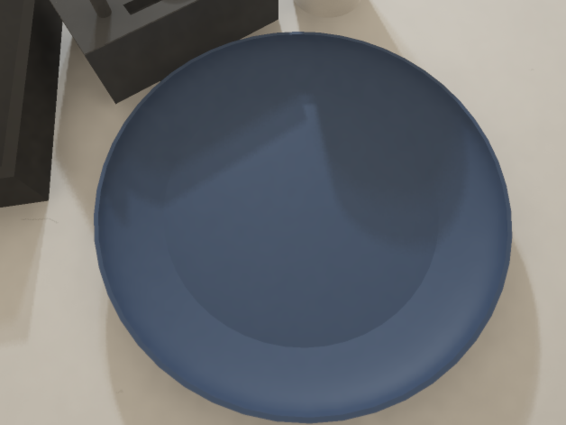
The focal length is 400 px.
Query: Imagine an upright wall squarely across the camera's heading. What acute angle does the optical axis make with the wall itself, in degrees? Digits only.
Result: 20
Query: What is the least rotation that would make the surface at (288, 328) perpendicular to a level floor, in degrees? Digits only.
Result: 90
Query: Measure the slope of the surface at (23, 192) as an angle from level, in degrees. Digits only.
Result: 90
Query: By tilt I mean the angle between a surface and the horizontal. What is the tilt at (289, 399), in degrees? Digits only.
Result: 37
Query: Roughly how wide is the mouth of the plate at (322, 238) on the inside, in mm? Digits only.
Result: 248
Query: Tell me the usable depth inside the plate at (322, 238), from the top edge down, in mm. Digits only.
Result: 22
